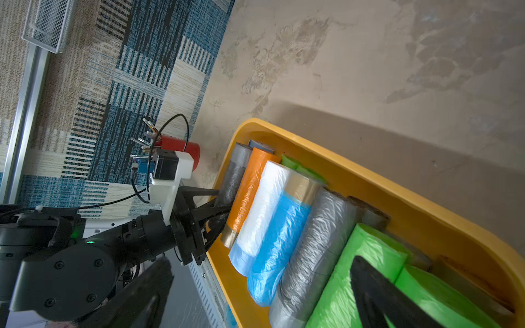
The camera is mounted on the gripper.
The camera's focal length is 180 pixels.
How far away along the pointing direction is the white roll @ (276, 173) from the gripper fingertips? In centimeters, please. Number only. 15.1
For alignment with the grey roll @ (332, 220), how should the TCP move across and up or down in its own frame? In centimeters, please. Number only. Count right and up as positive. (7.0, -3.9)
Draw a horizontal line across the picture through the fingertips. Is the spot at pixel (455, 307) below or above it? below
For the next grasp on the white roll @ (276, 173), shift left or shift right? right
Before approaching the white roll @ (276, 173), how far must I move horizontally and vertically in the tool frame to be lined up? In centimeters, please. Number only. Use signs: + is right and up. (2.1, -3.4)
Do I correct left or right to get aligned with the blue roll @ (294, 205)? right
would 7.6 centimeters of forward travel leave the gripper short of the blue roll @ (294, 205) yes
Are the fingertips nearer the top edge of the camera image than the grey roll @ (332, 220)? no
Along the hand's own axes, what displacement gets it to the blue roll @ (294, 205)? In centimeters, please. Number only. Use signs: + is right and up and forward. (4.0, -5.0, 10.9)
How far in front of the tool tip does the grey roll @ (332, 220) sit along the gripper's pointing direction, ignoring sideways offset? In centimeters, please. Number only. 7.5
